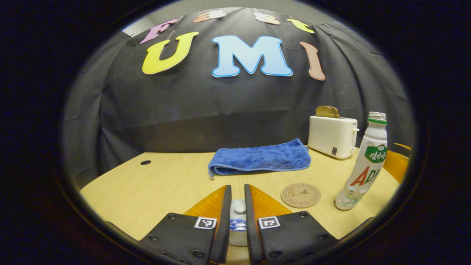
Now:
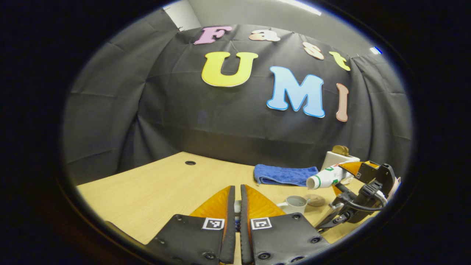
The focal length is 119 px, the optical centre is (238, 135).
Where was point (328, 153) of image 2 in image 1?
[312, 118]
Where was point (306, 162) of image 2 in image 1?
[285, 135]
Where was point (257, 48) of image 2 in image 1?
[199, 27]
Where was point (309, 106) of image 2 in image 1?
[268, 65]
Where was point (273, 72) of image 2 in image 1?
[216, 42]
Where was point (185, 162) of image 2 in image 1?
[141, 163]
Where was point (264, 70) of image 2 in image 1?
[206, 43]
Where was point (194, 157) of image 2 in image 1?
[152, 155]
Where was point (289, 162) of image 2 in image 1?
[262, 138]
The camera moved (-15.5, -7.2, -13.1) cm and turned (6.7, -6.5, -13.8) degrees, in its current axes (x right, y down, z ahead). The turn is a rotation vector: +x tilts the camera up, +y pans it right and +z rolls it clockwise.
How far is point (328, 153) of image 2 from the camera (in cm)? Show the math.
Same point in image 1: (312, 118)
Lens distortion: too large to triangulate
Depth ≈ 57.5 cm
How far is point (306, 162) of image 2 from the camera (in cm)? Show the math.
Same point in image 1: (285, 135)
Lens distortion: too large to triangulate
Depth ≈ 66.7 cm
